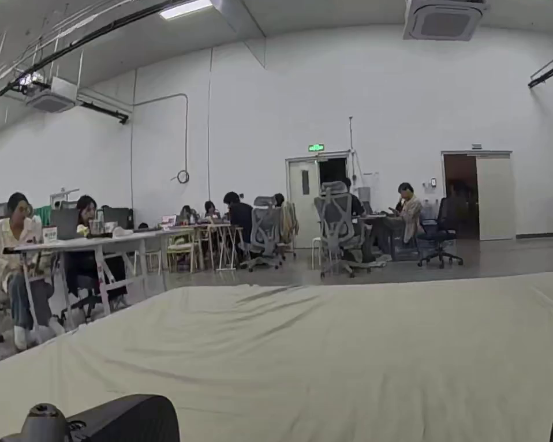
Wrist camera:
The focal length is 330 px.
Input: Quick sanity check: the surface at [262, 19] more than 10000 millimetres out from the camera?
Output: No
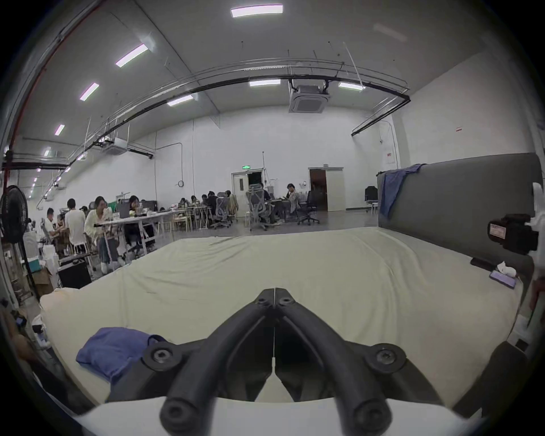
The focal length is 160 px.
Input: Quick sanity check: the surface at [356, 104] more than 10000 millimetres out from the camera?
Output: No
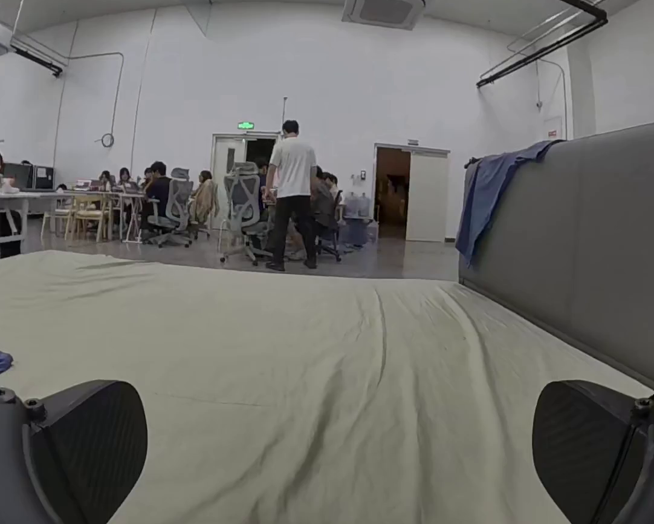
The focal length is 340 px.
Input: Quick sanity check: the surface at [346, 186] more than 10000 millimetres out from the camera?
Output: No
